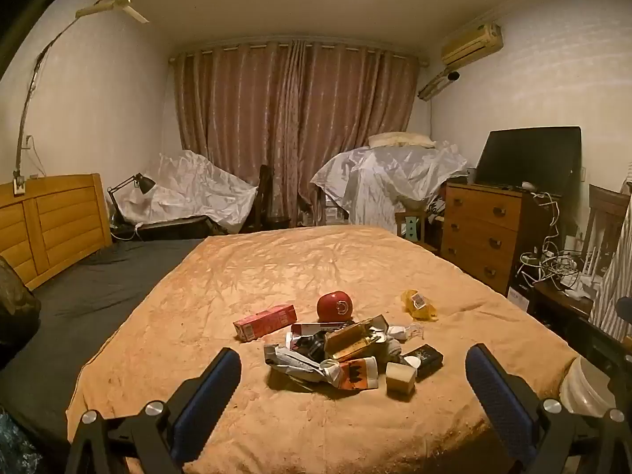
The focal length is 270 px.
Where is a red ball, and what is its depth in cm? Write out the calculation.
Position in the image: (335, 307)
Edge pixels: (316, 306), (352, 306)
Span in pixels = 352 - 316 = 36 px
Actual span ≈ 7.7 cm
Distance = focal length · actual span / span in pixels = 270 · 7.7 / 36 = 57.8 cm
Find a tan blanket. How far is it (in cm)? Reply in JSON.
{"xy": [264, 275], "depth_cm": 88.1}
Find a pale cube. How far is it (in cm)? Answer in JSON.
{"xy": [401, 375], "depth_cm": 39.3}
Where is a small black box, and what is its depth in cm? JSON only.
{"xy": [423, 360], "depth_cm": 43.9}
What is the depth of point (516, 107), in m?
1.482
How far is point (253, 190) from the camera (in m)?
2.166
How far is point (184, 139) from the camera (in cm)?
211.7
